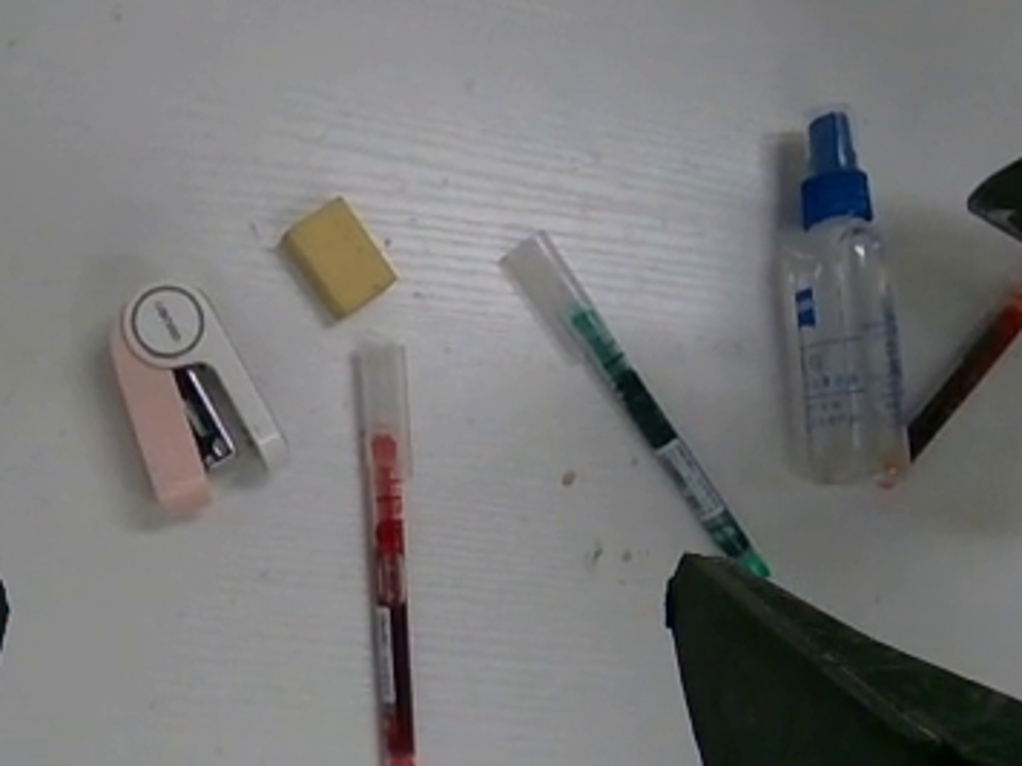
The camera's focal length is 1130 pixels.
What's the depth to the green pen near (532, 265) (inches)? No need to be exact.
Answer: 15 in.
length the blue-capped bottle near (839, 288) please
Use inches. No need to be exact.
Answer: 5 in.
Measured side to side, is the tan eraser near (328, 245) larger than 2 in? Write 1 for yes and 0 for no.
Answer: 0
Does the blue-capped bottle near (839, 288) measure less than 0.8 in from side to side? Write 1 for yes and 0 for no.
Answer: 0
